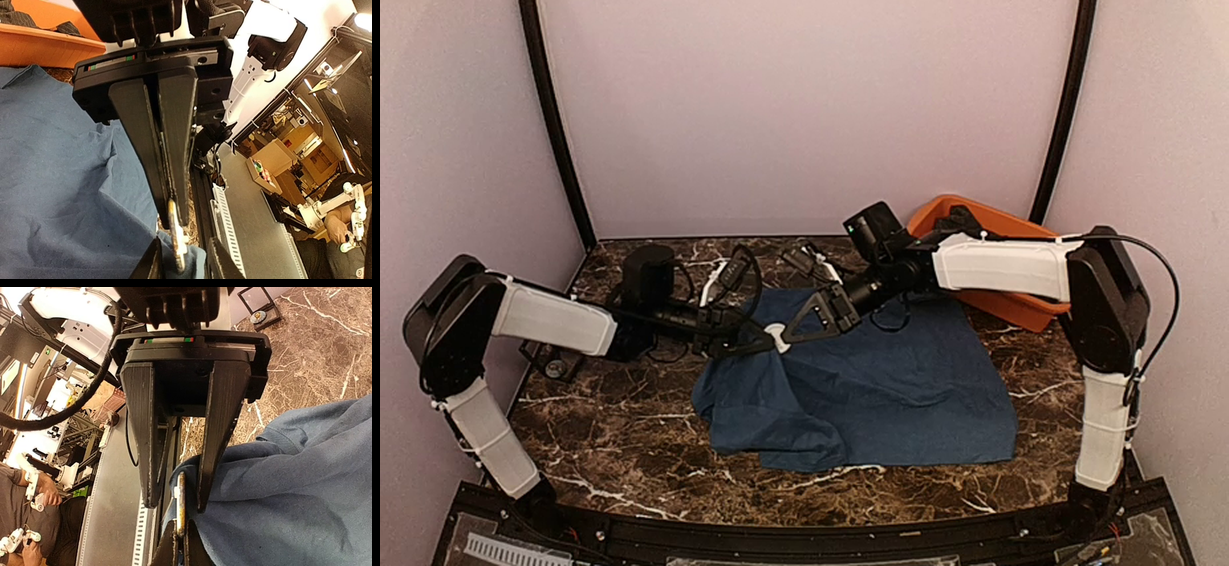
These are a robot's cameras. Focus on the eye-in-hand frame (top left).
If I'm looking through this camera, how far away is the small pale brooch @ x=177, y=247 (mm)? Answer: 79
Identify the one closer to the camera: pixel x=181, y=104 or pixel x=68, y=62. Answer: pixel x=181, y=104
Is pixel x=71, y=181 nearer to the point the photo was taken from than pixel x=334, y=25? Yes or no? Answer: Yes
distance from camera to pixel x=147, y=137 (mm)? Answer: 94
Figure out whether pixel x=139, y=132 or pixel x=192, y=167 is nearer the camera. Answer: pixel x=139, y=132
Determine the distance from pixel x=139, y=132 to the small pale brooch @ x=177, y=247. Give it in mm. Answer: 56
